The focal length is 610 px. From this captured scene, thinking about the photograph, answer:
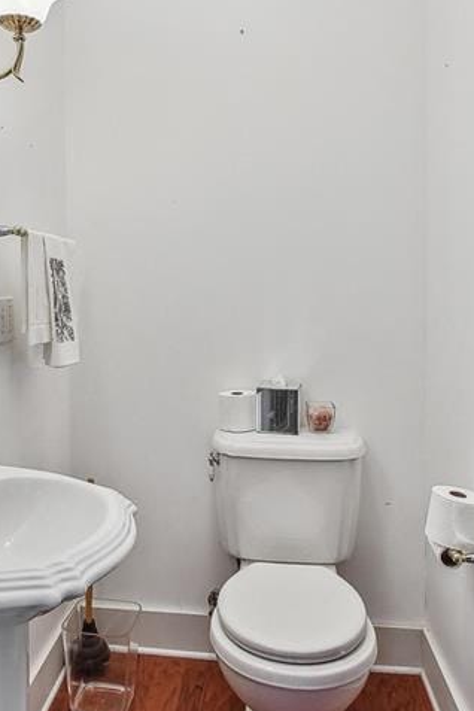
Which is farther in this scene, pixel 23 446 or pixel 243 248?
pixel 243 248

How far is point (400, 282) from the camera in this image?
1936mm

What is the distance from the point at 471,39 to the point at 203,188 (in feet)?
2.75

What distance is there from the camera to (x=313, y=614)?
4.93 feet

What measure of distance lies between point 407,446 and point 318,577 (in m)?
0.54

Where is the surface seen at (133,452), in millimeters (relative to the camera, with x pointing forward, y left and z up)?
(2025, 345, -316)

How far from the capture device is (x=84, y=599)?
6.63 feet

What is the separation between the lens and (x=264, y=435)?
6.12 feet

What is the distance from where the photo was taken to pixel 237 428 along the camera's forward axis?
1877 mm

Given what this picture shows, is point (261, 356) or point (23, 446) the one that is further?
point (261, 356)

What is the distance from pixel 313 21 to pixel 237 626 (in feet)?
5.65

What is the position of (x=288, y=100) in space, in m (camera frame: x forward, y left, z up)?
(1.88, -0.16, 0.80)

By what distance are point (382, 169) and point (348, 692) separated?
4.61 feet

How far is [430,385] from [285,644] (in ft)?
2.97

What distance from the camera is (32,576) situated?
0.86m

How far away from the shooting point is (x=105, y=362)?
2000 millimetres

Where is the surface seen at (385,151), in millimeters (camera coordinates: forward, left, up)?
(1892, -456, 635)

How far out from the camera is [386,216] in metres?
1.91

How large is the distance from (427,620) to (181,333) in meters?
1.17

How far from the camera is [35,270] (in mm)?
1478
